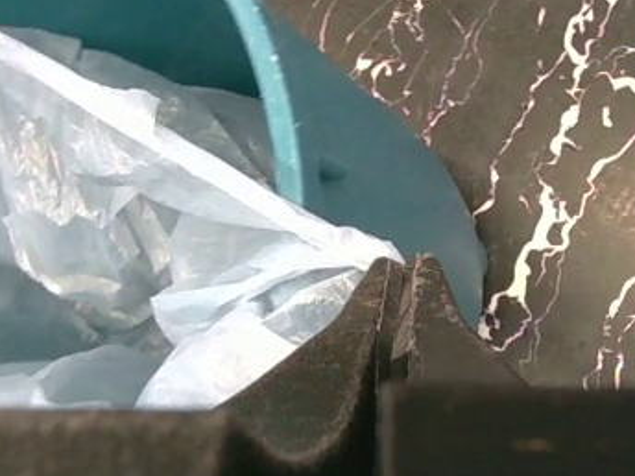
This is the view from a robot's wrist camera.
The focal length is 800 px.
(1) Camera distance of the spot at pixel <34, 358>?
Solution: About 30.1 cm.
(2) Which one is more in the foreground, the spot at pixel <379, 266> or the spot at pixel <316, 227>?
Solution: The spot at pixel <379, 266>.
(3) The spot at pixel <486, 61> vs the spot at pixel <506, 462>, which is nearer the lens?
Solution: The spot at pixel <506, 462>.
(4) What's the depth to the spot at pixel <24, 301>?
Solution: About 29.6 cm.
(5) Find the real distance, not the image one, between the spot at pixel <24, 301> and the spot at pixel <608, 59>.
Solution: About 30.3 cm.
